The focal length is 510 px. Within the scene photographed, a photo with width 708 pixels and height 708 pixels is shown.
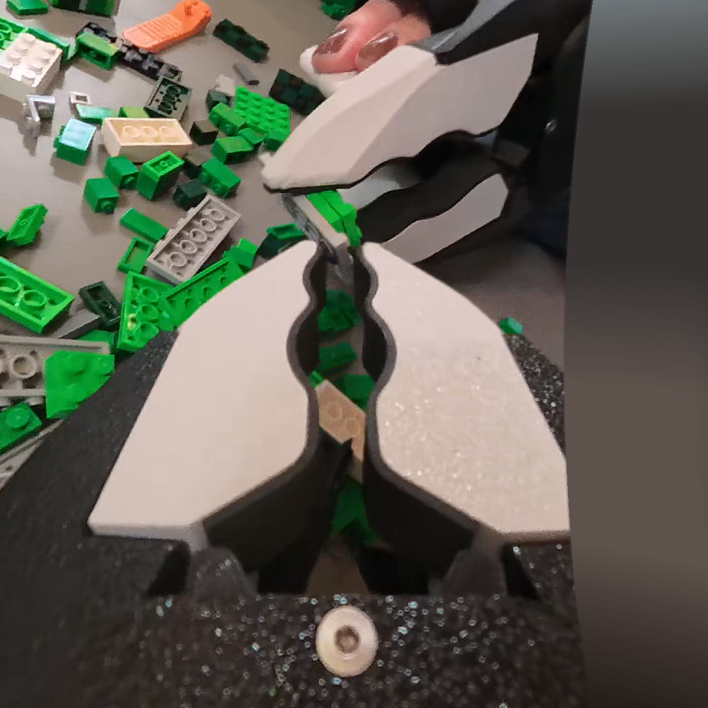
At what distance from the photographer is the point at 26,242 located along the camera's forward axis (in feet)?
0.51

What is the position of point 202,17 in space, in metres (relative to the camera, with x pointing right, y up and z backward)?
(-0.088, 0.197, -0.273)

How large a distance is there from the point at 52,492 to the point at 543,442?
0.07m

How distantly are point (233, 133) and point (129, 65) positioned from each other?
6.0 cm

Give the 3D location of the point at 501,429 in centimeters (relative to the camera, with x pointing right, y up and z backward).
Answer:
(2.2, -1.0, -7.9)

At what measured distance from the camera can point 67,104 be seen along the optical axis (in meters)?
0.20

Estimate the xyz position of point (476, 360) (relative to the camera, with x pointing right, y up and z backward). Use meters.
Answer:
(0.021, 0.000, -0.091)

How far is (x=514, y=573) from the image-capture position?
65mm

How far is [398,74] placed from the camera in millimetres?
127

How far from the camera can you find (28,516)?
0.219ft

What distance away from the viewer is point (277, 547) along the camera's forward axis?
78mm

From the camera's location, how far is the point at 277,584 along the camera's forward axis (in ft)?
0.50

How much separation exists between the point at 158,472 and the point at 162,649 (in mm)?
24

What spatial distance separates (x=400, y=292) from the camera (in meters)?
0.11

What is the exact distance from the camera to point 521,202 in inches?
7.90
